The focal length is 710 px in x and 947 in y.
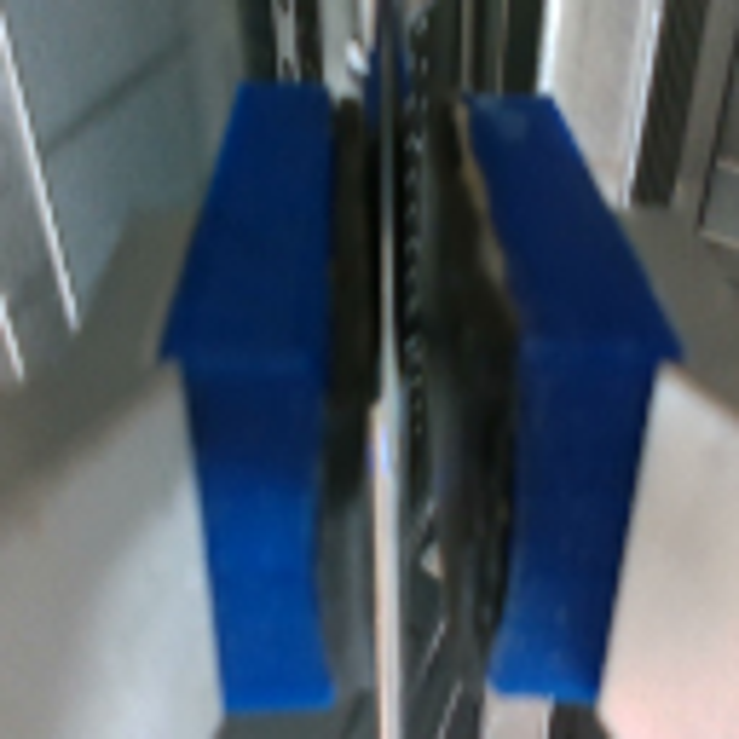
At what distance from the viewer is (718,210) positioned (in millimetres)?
270
